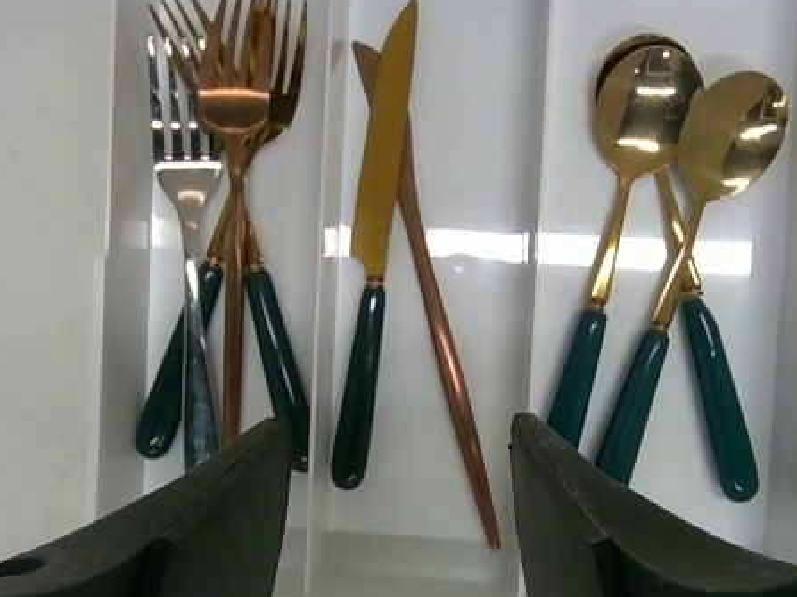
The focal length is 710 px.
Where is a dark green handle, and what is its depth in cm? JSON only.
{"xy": [735, 464], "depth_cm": 27.3}
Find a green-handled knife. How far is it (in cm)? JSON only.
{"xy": [375, 205], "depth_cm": 28.3}
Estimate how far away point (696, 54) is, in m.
0.276
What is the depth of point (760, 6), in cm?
27.4
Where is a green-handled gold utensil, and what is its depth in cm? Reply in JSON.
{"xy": [735, 122], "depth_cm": 25.0}
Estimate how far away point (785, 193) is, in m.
0.277
